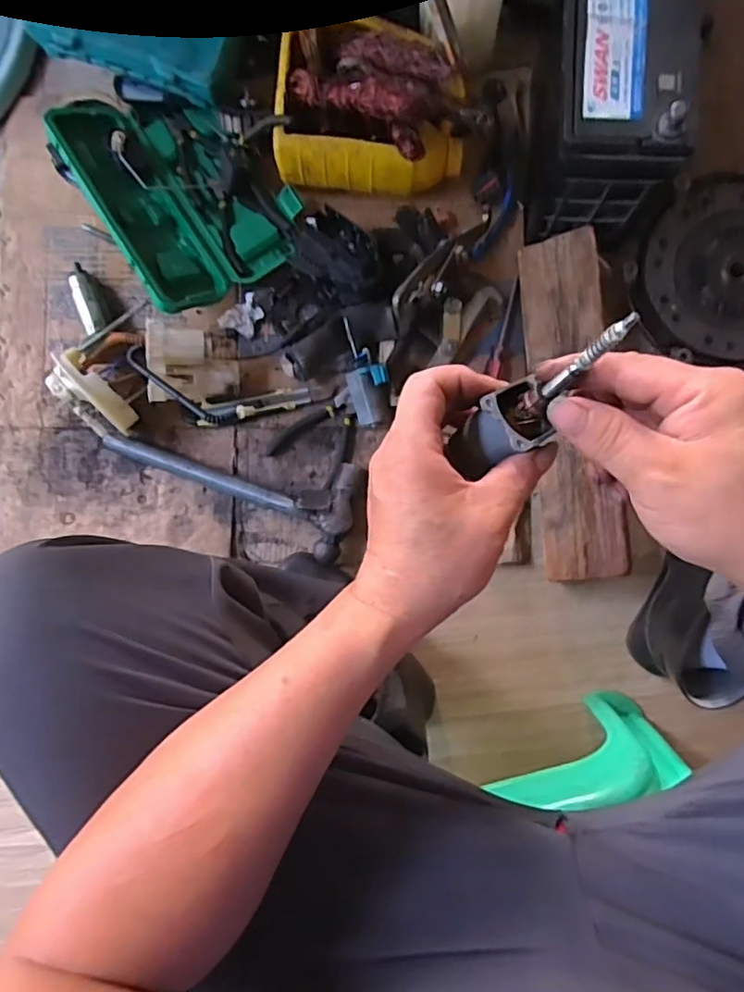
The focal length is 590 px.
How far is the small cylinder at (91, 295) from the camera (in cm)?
74.9
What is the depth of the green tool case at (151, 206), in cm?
72.1
